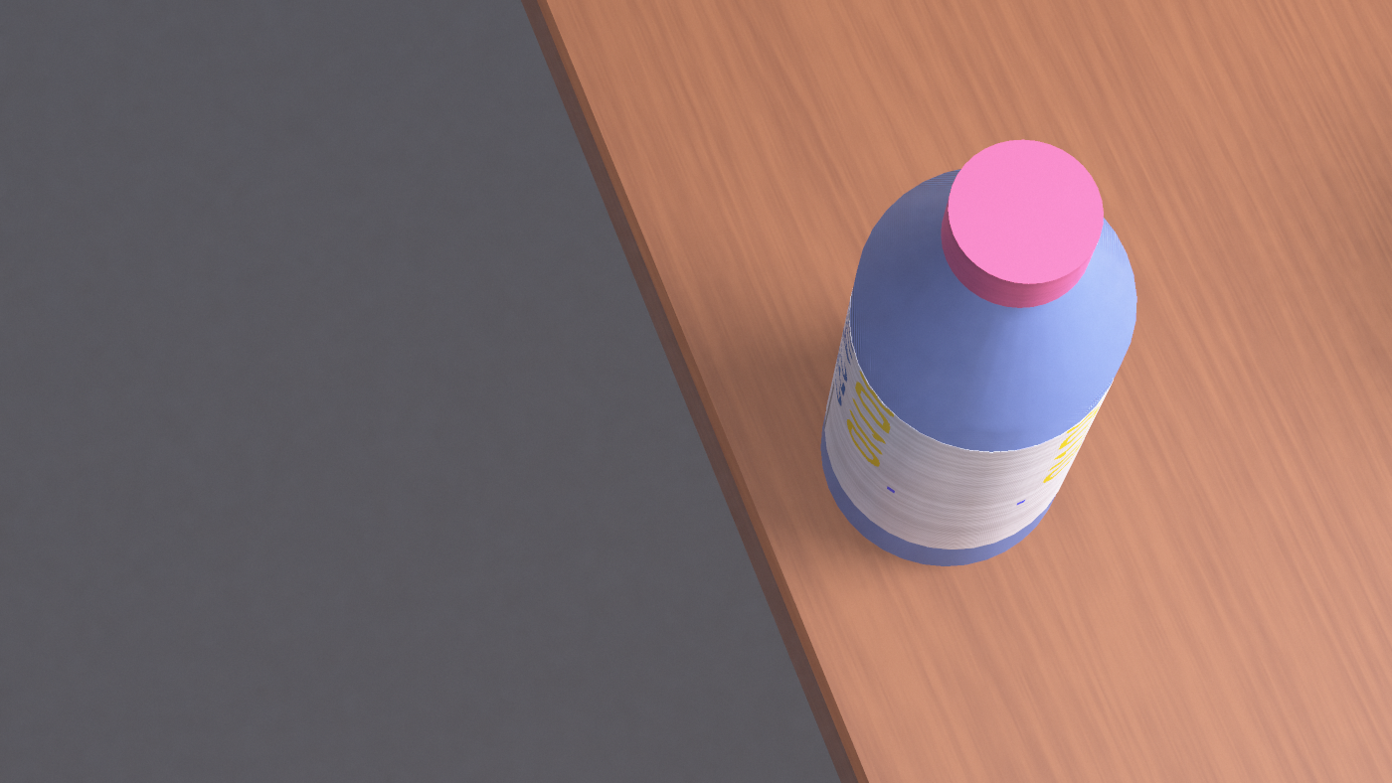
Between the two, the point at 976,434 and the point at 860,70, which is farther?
the point at 860,70

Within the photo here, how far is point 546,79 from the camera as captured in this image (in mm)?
1584

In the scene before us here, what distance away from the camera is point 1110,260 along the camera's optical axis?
58.9 cm

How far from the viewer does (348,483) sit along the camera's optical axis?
4.940 feet

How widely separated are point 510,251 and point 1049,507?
0.883 meters

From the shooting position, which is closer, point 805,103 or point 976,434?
point 976,434

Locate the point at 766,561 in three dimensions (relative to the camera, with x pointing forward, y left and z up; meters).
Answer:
(0.693, -0.017, -0.041)

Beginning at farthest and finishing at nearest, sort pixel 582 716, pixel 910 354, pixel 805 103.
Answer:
pixel 582 716
pixel 805 103
pixel 910 354

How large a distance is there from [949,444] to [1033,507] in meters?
0.063

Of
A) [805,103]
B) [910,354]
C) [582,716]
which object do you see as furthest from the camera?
[582,716]

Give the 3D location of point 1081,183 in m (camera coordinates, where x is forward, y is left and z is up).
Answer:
(0.560, -0.074, 0.040)

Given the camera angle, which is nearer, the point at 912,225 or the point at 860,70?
the point at 912,225

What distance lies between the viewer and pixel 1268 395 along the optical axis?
70.6 centimetres

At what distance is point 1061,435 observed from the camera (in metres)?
0.608

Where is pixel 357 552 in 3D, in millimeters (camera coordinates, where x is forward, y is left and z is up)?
(1494, 174, -83)

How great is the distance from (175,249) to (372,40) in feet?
0.525

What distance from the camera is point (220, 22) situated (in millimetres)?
1589

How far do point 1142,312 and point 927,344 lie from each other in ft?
0.471

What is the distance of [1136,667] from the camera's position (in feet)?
2.240

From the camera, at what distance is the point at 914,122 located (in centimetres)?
72.7

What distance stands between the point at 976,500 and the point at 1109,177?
0.122 meters

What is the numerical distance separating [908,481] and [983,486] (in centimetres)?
1.8

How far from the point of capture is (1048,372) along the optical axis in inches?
22.94
